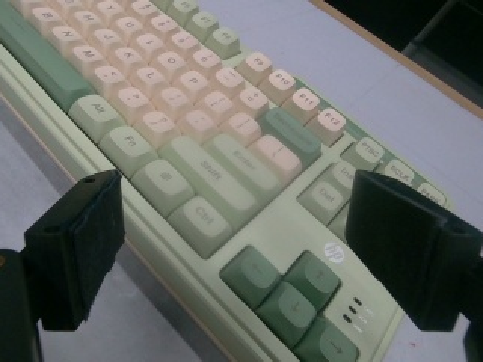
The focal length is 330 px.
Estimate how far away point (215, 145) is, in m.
0.157
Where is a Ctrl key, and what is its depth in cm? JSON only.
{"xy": [204, 230], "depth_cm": 12.9}
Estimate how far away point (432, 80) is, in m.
0.405
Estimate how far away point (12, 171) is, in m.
0.150
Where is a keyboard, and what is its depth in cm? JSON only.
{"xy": [130, 79], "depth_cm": 17.4}
